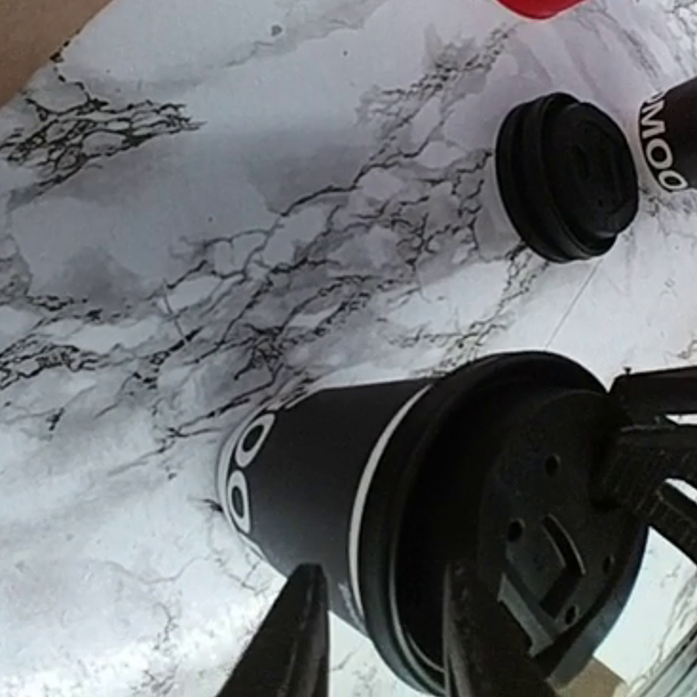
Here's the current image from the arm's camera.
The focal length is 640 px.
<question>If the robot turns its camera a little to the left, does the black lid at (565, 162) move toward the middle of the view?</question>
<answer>no</answer>
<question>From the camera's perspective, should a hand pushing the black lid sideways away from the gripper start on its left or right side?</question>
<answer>left</answer>
